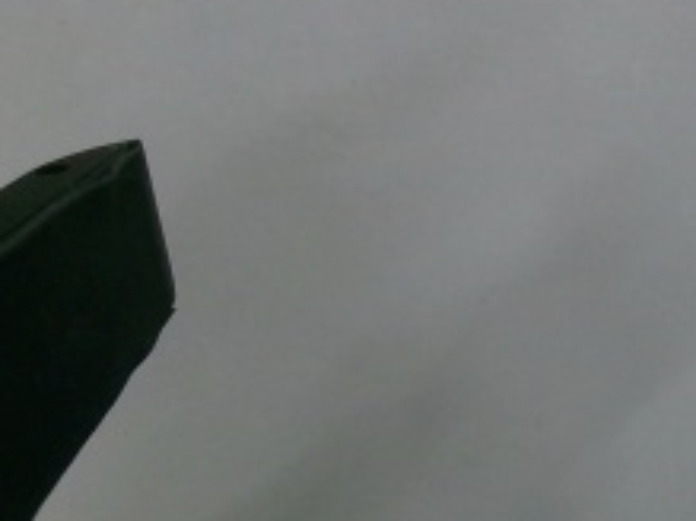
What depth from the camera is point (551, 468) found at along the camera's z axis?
5.73 inches

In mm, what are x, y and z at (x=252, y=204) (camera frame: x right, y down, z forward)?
(-23, -14, 181)

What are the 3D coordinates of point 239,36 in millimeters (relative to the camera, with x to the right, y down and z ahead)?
(-30, -65, 206)

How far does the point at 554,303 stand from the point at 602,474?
40mm

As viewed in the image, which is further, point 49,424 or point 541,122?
point 541,122

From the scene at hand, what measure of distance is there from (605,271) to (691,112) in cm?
5.8

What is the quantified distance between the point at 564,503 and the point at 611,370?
0.105 ft

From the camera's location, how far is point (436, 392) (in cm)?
15.6

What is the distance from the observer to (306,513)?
0.488 feet

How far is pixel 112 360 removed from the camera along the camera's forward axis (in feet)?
0.270

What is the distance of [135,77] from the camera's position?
0.203 m

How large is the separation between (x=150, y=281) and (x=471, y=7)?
15.1 centimetres

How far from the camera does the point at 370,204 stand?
0.178m

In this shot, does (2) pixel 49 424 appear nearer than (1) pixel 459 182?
Yes

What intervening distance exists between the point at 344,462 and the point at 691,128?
126mm

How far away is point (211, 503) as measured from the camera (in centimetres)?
15.2

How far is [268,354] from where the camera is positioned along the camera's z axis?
0.539ft

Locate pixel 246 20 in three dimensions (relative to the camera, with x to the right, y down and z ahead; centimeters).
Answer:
(-2.9, -7.1, 20.8)

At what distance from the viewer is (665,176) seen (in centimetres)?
17.2

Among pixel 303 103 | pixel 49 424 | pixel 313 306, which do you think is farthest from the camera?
pixel 303 103

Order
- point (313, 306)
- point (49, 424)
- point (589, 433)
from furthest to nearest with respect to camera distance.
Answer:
point (313, 306), point (589, 433), point (49, 424)

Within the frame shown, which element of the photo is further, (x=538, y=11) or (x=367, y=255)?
(x=538, y=11)

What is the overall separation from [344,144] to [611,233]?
74mm
